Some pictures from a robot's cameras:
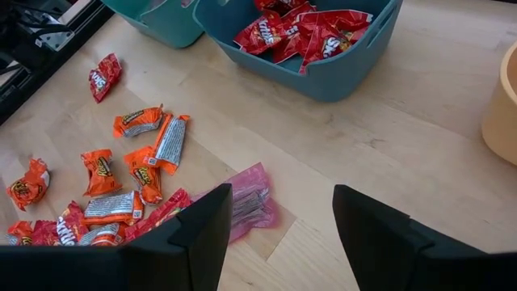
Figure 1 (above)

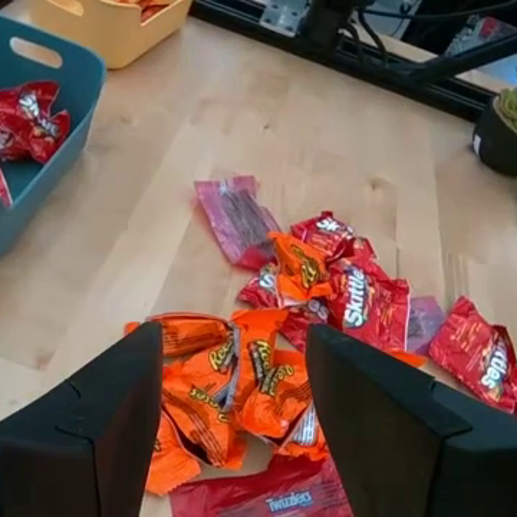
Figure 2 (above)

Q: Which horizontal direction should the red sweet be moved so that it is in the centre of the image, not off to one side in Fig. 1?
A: right
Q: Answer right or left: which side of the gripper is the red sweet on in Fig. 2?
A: right
